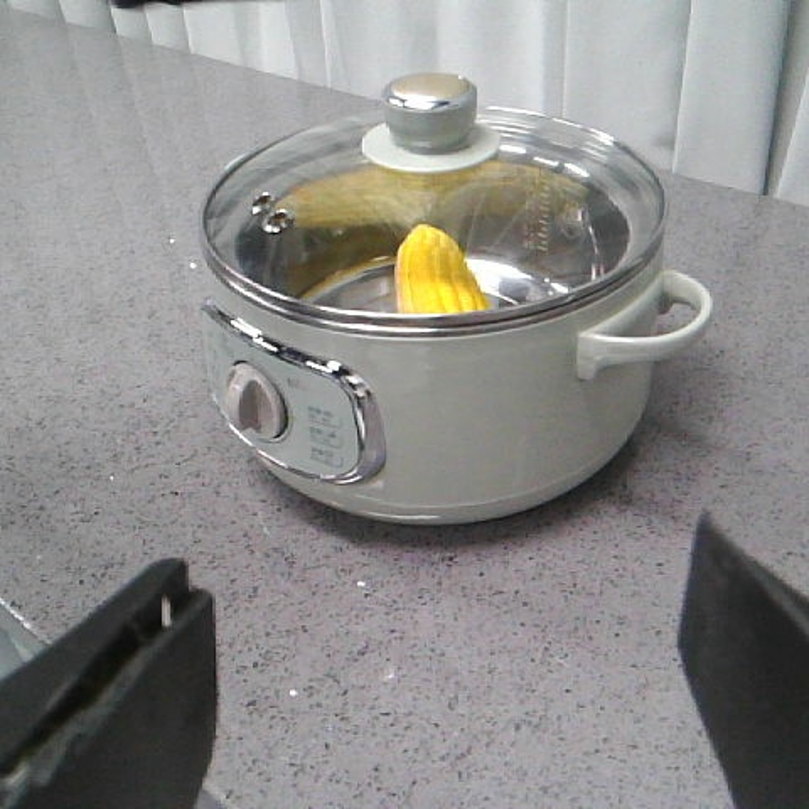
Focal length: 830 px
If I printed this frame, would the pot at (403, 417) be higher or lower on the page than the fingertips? Higher.
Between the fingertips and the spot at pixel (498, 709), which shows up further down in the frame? The spot at pixel (498, 709).
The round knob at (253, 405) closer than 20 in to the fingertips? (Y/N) Y.
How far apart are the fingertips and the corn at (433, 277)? 35 cm.
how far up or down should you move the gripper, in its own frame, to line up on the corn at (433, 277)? Down: 3 cm.
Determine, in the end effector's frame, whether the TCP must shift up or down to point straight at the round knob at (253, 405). Down.
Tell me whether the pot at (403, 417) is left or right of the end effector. Left.
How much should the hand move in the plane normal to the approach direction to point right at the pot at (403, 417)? Left: 1 cm / down: 7 cm.
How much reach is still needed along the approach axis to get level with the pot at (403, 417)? 24 cm.
